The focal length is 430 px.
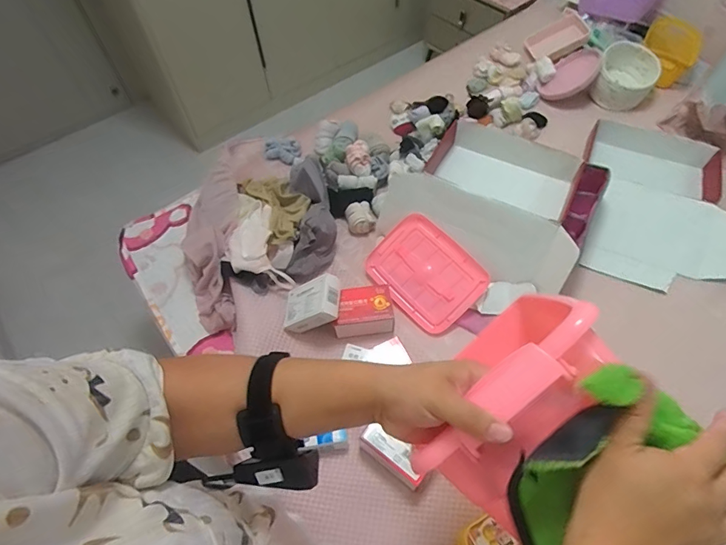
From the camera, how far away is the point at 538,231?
3.132 feet

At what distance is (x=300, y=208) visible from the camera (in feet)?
3.736

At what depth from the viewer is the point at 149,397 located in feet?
1.058

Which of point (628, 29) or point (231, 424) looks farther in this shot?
point (628, 29)

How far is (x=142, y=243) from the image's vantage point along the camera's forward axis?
47.31 inches

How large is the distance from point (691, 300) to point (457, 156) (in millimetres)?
683

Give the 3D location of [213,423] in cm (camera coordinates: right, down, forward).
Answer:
(-11.9, 12.0, 34.0)

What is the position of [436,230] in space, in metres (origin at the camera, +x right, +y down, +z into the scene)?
(0.182, -0.105, 1.053)

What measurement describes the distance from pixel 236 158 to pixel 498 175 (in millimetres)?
816

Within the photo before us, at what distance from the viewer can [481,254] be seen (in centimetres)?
101.9

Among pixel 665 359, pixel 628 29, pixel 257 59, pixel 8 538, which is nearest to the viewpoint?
pixel 8 538

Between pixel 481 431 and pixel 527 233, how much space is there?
2.502 feet

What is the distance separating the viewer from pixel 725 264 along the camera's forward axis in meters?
1.049

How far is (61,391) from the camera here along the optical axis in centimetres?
26.9

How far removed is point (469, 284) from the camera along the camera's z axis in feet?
3.336

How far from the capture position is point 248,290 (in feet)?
3.341

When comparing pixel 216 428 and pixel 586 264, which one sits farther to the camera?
pixel 586 264

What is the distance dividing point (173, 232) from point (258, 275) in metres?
0.356

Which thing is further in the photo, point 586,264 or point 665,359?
point 586,264

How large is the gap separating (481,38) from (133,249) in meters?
1.545

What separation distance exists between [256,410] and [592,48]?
1.753 metres

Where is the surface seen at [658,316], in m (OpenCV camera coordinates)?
(0.717, 0.107, 1.025)

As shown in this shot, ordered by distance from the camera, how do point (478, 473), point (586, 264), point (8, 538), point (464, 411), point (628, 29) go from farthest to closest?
point (628, 29), point (586, 264), point (478, 473), point (464, 411), point (8, 538)
